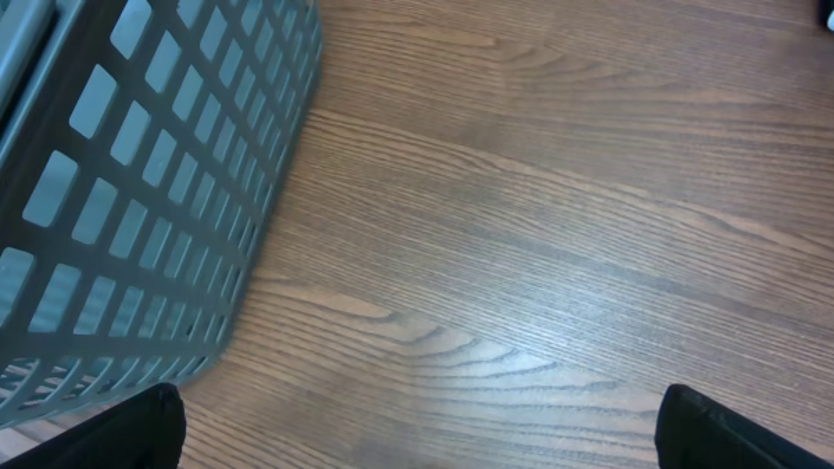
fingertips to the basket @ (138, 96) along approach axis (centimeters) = 12.0
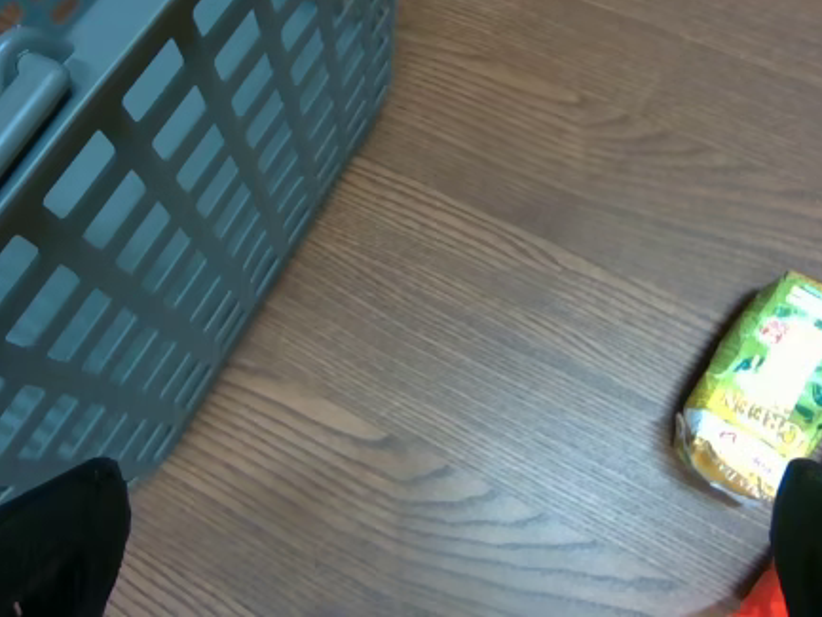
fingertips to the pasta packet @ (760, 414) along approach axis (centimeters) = 20.5
